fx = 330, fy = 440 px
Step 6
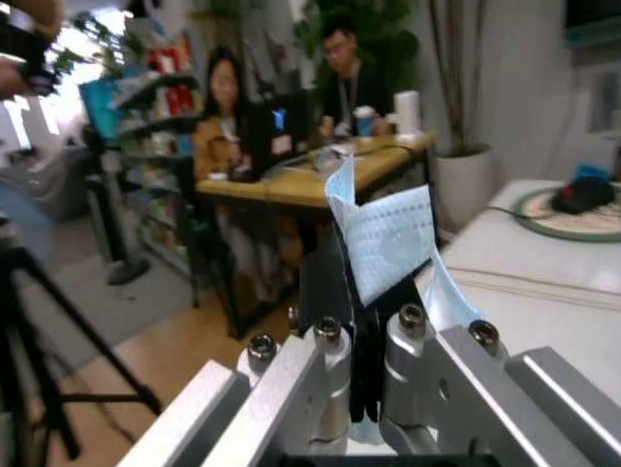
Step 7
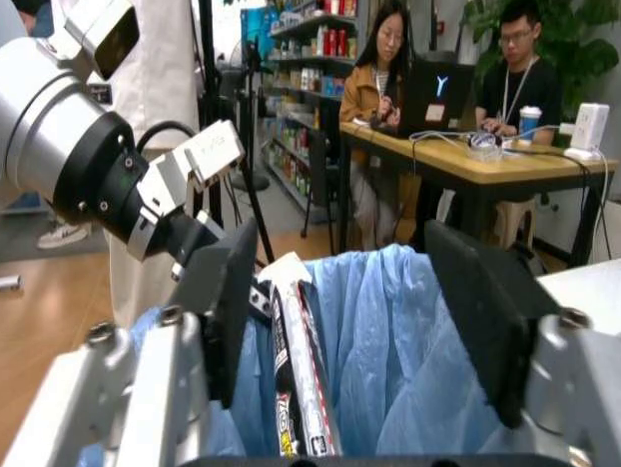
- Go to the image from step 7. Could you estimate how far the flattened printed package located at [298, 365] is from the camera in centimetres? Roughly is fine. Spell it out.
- Twenty centimetres.
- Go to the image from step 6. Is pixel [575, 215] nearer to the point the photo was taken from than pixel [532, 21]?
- Yes.
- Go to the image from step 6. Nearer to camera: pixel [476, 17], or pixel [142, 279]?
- Pixel [476, 17].
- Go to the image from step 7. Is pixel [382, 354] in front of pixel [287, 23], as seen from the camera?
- Yes.
